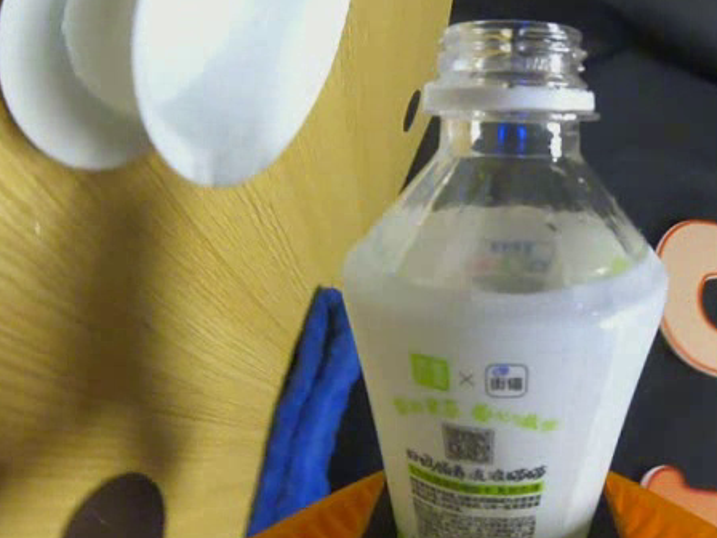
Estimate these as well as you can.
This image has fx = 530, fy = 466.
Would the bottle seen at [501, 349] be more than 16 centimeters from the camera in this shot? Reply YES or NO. NO
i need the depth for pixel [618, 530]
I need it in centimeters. roughly 9.2 centimeters
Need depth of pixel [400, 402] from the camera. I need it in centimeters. roughly 8.4 centimeters
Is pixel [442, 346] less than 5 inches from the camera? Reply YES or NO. YES
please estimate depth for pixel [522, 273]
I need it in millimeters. roughly 71 millimeters
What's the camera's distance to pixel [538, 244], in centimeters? roughly 7.3 centimeters
